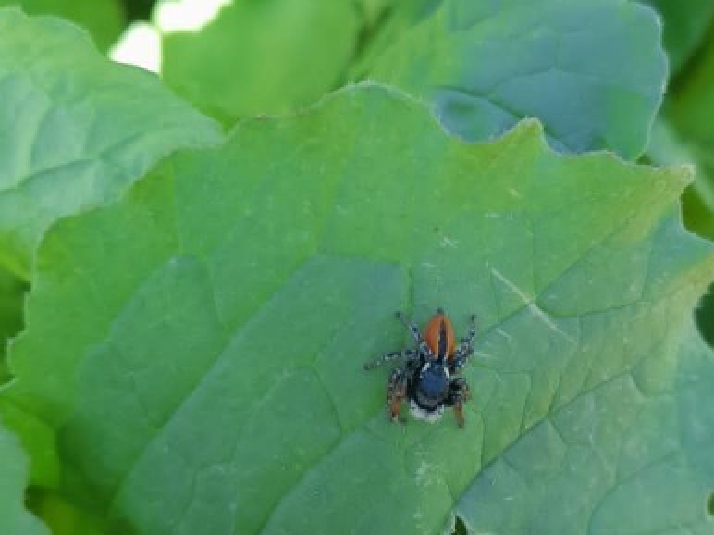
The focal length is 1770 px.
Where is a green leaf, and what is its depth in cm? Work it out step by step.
Location: (535, 60)
Edge pixels: (376, 56), (664, 74)
Apparent size = sqrt((664 - 376)^2 + (74 - 56)^2) = 289 px
Actual size ≈ 2.4 cm
Distance = focal length * actual size / apparent size = 1770 * 2.4 / 289 = 14.7 cm
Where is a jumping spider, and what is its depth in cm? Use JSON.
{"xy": [430, 371], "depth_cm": 12.8}
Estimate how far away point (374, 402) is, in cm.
13.1
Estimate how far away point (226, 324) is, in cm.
12.9
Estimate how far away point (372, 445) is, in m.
0.131
